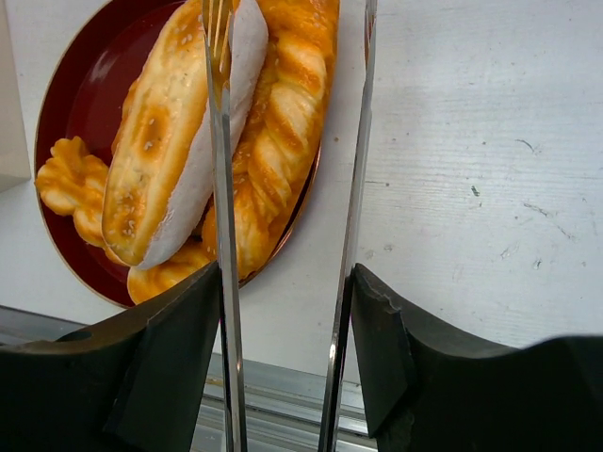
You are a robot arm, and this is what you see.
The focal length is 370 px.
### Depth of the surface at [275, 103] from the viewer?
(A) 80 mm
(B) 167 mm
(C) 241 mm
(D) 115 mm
C

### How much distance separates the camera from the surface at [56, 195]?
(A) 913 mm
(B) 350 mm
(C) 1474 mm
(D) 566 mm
B

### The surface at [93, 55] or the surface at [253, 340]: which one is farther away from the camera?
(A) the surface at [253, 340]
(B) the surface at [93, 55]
B

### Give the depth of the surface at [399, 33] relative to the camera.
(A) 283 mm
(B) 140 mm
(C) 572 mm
A

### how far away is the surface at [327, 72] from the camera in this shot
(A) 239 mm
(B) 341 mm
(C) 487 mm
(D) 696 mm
A

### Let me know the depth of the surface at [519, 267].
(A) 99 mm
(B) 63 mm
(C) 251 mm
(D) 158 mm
C

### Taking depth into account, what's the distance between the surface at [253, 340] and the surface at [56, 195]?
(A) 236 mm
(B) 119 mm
A

